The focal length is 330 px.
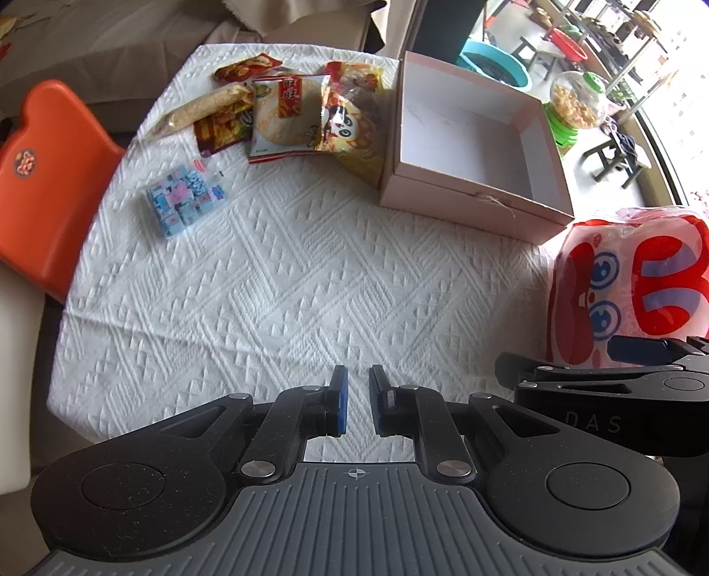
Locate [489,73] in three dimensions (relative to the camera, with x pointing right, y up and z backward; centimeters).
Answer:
(60.7, 99.5, -117.3)

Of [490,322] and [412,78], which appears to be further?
[412,78]

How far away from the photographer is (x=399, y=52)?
0.873 m

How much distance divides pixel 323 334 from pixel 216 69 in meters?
0.389

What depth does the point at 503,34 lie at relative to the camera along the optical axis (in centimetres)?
158.5

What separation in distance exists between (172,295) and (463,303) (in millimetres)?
271

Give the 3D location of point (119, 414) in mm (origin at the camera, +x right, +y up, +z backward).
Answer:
(-211, -108, -226)

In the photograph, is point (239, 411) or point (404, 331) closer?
point (239, 411)

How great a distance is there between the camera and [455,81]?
0.345 metres

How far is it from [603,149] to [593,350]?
1.586 m

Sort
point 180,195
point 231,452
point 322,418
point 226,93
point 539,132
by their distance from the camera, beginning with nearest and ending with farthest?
point 231,452, point 322,418, point 180,195, point 226,93, point 539,132

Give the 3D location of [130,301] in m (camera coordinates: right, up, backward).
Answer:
(-0.209, -0.007, -0.256)

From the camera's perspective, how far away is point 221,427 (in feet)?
0.242

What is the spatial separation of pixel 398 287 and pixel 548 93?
190.4 cm

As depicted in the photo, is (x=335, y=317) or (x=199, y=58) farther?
(x=199, y=58)

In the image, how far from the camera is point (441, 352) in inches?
11.41

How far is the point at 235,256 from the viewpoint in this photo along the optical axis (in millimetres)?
285

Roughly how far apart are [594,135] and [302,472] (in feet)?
6.919

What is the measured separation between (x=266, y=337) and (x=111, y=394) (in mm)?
160

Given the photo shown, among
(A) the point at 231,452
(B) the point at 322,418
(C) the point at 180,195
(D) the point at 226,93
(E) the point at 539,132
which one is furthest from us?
(E) the point at 539,132

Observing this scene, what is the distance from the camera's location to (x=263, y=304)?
27.8 cm

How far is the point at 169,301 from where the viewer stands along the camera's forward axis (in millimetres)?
263

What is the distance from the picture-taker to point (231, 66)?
1.111ft
